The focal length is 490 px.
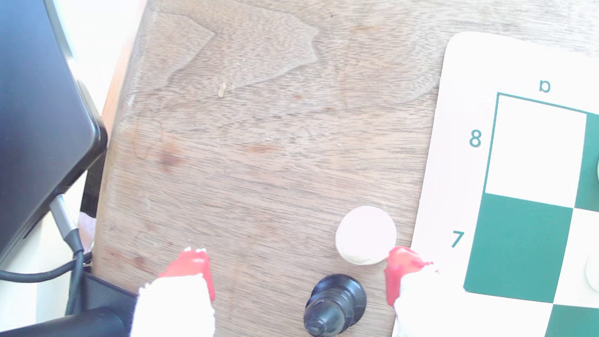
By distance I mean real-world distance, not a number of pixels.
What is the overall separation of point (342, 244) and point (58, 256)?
0.487 feet

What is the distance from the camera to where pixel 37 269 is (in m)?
0.22

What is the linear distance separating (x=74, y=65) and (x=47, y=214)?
0.08 m

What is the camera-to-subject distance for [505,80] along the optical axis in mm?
165

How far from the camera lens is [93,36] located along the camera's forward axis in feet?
0.69

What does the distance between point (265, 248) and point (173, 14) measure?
0.11m

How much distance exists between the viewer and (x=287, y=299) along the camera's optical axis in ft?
0.59

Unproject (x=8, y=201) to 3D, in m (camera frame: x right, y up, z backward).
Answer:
(-0.157, -0.018, -0.211)

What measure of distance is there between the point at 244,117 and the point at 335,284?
0.07 m

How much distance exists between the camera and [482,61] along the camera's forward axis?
0.550ft

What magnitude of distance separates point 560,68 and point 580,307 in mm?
94

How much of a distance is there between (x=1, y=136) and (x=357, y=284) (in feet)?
0.65

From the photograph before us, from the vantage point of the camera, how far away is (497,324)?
0.16m

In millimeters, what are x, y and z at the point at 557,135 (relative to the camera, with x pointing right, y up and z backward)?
(94, 12, -160)

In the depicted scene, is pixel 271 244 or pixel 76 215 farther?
pixel 76 215

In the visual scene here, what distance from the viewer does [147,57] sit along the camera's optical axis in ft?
0.66

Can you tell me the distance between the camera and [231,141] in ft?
0.62

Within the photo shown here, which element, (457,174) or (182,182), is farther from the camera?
(182,182)

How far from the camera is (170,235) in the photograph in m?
0.19

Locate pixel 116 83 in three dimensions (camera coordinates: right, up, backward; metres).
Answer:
(-0.084, 0.038, -0.205)

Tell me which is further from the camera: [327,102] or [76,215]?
[76,215]
